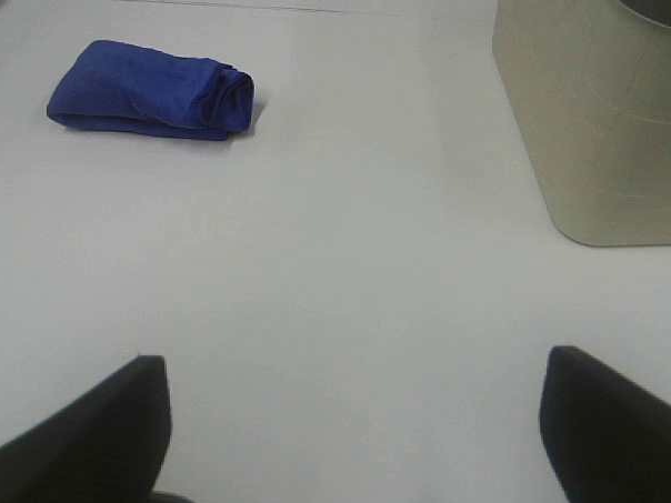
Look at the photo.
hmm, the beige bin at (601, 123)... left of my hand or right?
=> right
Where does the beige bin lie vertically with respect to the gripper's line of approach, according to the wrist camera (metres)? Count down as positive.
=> -0.020
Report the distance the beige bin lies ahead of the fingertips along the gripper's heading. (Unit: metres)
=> 0.248
